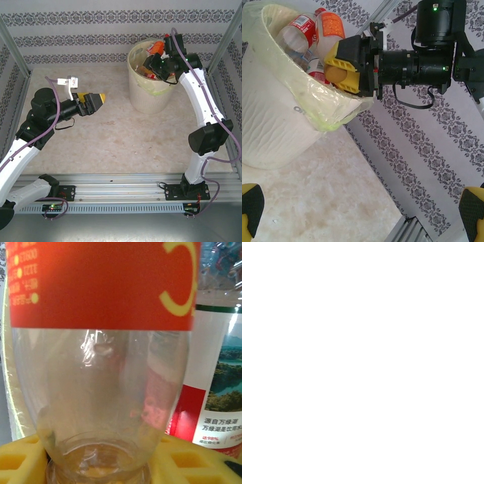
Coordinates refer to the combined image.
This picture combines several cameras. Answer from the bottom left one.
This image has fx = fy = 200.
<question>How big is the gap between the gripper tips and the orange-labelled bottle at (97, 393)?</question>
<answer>That's about 1.6 in.</answer>
